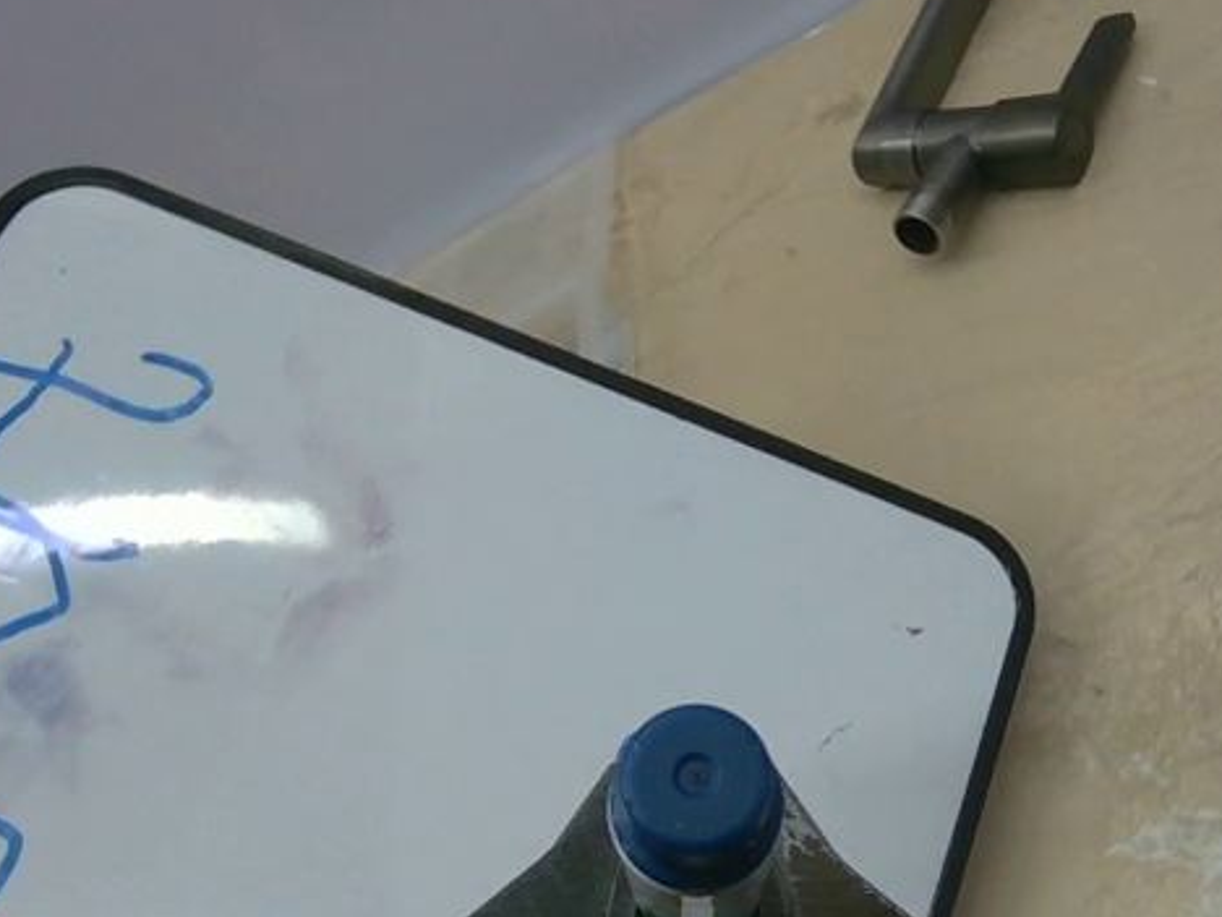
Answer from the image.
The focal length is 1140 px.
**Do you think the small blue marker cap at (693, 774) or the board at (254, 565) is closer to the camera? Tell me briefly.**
The small blue marker cap is closer.

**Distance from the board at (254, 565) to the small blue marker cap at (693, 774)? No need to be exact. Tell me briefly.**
That's roughly 0.25 m.

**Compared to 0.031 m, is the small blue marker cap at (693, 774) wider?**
No

